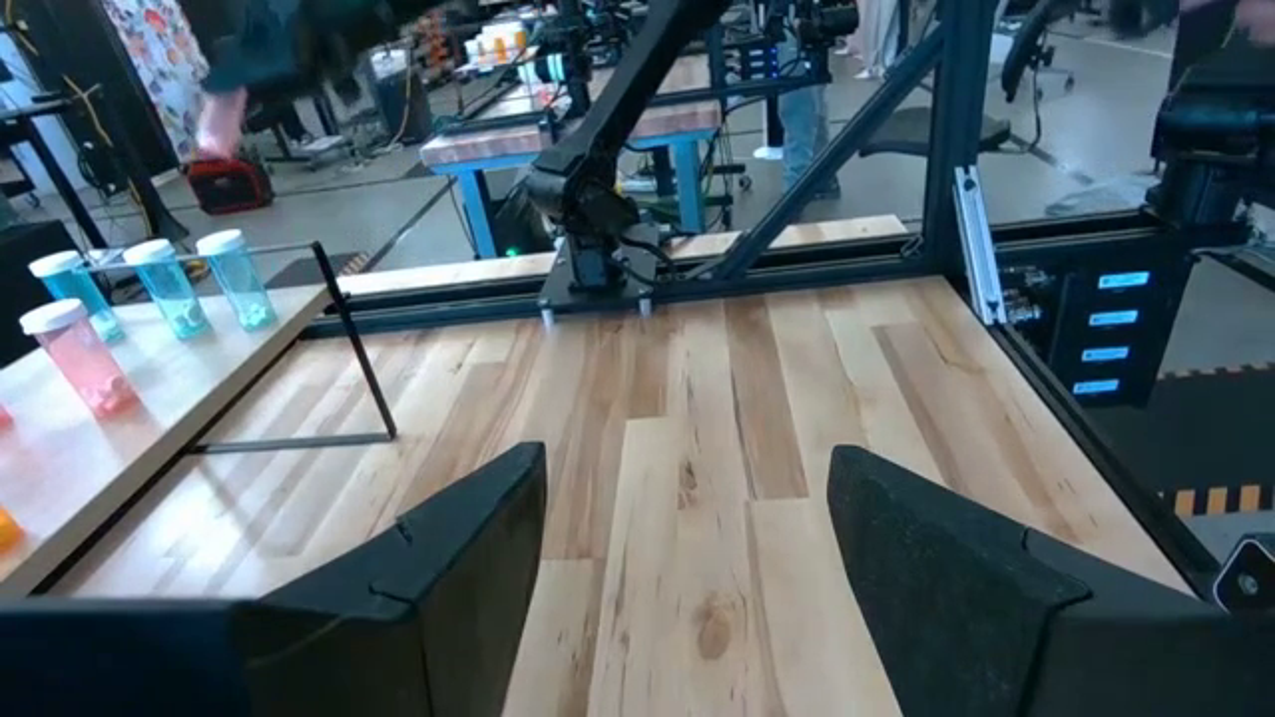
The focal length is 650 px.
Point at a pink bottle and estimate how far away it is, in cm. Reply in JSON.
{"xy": [54, 321], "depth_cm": 33.4}
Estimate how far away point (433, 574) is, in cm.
6.2
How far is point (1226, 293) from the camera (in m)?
2.075
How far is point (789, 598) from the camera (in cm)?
36.6
